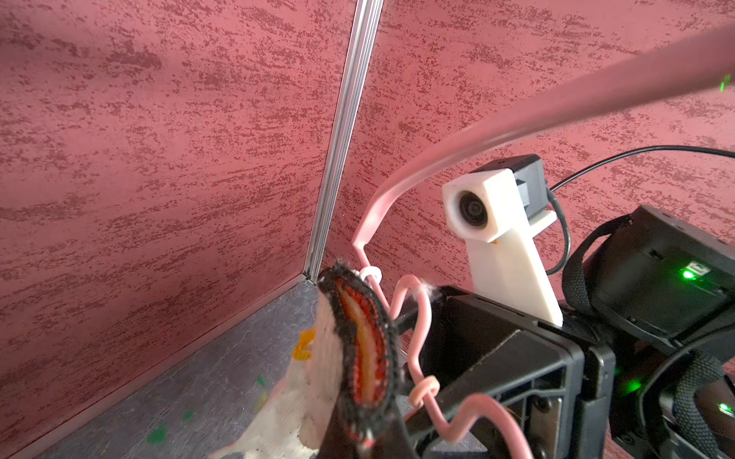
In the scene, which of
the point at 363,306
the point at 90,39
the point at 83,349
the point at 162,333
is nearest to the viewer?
the point at 363,306

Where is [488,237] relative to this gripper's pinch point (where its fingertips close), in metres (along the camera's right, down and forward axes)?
(0.064, -0.046, 0.039)

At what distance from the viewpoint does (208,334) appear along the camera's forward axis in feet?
1.729

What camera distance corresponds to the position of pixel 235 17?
313 millimetres

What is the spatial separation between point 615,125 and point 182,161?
1.941ft

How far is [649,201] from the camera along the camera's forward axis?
360 mm

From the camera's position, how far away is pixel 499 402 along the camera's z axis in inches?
3.79

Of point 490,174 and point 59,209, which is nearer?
point 490,174

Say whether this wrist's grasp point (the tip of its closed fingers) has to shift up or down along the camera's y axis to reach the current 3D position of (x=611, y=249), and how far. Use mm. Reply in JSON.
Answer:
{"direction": "up", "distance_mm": 38}

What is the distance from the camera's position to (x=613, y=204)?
1.254 feet

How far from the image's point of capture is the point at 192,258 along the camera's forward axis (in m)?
0.424

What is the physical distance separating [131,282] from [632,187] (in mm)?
717

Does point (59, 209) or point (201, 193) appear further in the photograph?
point (201, 193)

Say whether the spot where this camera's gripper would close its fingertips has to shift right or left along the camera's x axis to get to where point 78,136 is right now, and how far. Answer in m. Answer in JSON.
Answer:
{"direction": "left", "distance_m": 0.277}

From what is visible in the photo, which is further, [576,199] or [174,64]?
[576,199]

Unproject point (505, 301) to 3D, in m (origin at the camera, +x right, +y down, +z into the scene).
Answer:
(0.083, 0.041, 0.152)

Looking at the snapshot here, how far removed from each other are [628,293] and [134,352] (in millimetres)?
610

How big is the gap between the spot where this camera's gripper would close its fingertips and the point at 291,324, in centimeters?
55.8

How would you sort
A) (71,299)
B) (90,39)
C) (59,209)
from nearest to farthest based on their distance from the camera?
(90,39) → (59,209) → (71,299)

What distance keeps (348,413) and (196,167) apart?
1.282 ft

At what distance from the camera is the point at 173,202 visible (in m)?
0.354

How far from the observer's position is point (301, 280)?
2.438ft

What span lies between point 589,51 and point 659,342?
38.5cm

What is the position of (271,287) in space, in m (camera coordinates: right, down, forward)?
(-0.238, 0.144, 0.665)

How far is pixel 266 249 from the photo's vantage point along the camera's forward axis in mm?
579

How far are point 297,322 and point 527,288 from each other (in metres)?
0.563

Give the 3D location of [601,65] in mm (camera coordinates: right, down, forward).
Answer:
(323, -206, 351)
